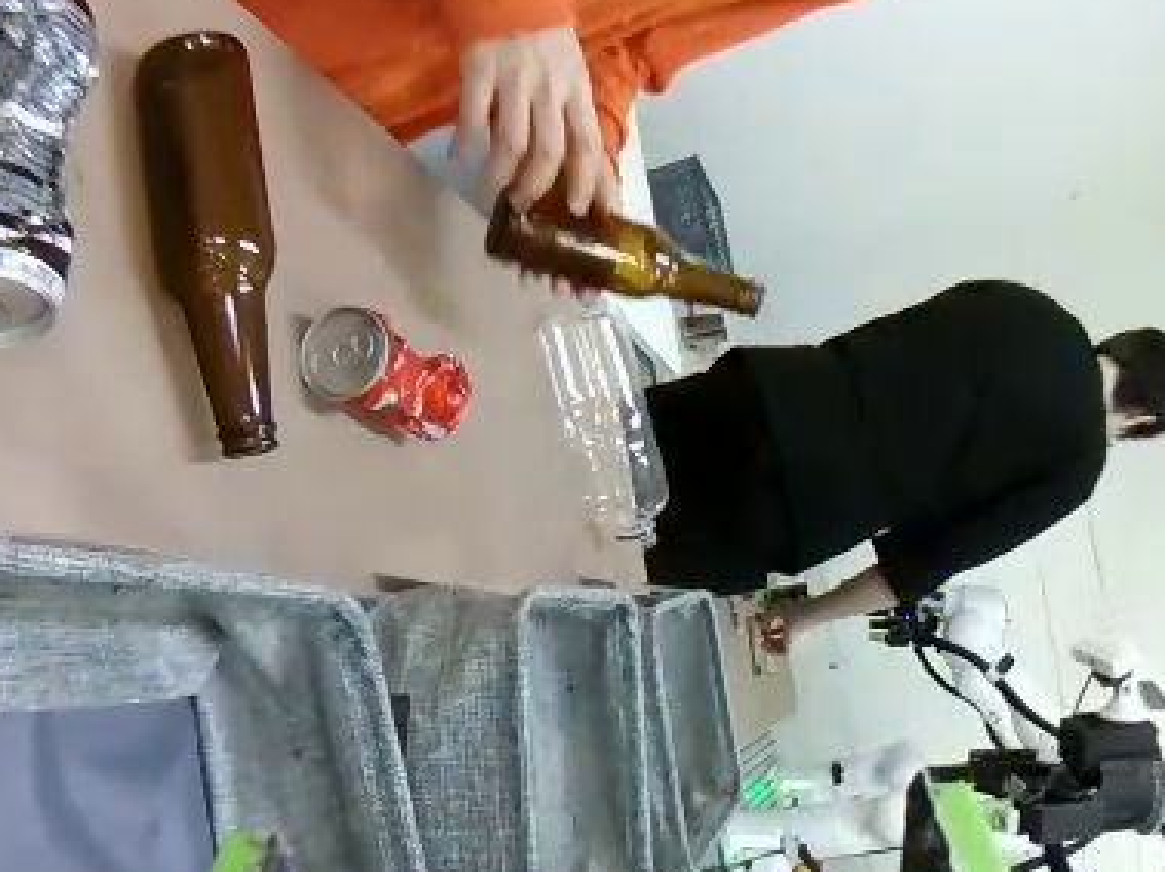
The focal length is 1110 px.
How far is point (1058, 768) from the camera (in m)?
0.754
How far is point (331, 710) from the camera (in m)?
0.453
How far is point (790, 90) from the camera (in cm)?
282.2
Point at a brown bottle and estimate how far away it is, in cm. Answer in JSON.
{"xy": [192, 81], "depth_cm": 45.0}
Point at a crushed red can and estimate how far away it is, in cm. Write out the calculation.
Location: (355, 365)
Edge pixels: (368, 415), (399, 337)
Size in the image = sqrt((399 - 368)^2 + (415 - 337)^2) = 84 px
Actual size ≈ 4.6 cm
Depth = focal length * actual size / size in the image = 1110 * 4.6 / 84 = 60.8 cm
